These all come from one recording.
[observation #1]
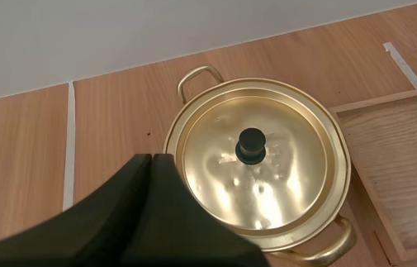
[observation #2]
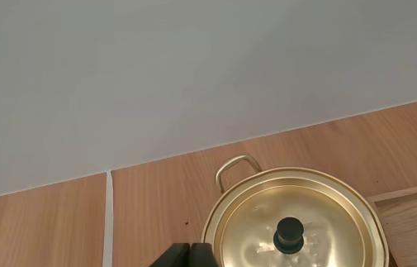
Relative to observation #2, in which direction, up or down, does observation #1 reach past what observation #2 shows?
down

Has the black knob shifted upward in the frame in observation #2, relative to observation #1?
no

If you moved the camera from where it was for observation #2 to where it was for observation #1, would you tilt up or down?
down

